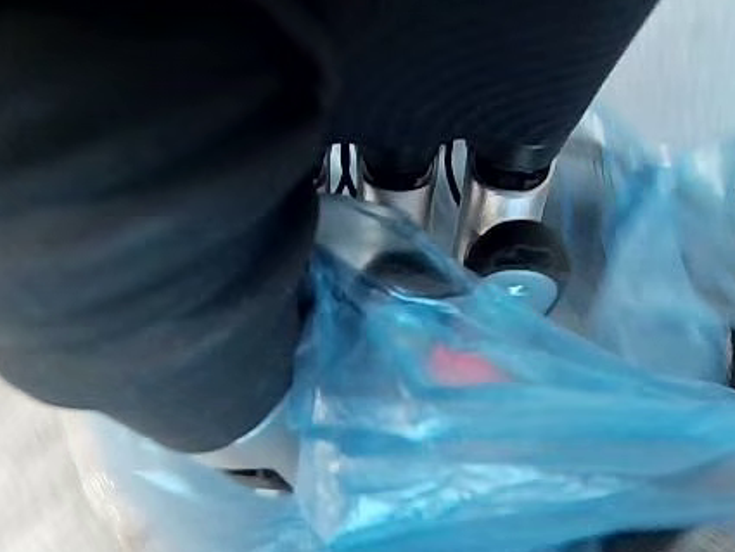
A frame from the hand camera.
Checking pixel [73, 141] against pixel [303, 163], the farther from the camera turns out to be pixel [303, 163].
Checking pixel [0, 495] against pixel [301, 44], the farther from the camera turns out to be pixel [0, 495].
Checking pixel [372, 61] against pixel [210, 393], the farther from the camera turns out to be pixel [210, 393].
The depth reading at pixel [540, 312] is 11.3 cm.
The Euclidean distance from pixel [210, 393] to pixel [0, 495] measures 58.8 cm.
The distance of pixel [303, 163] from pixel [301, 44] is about 1.7 cm.
